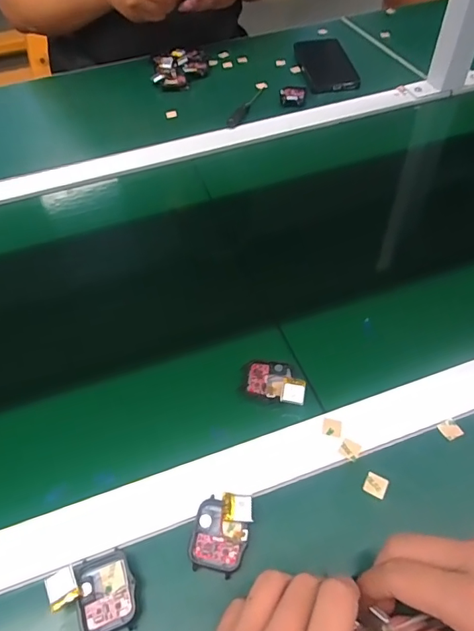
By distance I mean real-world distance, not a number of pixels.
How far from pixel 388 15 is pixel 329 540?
1.03 meters

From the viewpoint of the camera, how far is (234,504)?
31.6cm

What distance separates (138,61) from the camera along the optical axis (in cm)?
78.1

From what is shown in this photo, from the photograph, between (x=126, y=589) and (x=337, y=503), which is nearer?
(x=126, y=589)

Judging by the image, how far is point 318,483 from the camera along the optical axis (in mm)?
339

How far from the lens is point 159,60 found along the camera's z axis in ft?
2.56

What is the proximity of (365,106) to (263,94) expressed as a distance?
0.16m

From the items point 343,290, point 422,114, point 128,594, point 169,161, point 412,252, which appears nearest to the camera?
point 128,594

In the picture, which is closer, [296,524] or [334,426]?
[296,524]

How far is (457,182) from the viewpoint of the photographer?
132.4 centimetres

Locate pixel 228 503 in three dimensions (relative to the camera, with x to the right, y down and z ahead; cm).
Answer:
(-0.6, 13.2, 31.7)

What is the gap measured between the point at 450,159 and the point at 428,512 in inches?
47.80

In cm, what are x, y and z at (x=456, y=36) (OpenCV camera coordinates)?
(30.9, -39.3, 63.7)

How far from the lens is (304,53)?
2.566ft

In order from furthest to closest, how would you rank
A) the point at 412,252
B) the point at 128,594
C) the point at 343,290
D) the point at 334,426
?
1. the point at 343,290
2. the point at 412,252
3. the point at 334,426
4. the point at 128,594

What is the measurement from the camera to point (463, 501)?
33.3 centimetres

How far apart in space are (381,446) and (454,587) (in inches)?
5.25

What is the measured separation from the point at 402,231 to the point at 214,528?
0.78 m

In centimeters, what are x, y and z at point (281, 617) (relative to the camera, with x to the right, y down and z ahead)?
(2.3, 15.8, 23.7)

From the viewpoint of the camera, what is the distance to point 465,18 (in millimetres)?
619

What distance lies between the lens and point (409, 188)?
0.85m

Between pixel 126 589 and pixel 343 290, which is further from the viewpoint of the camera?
pixel 343 290

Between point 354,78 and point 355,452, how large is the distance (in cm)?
62.0
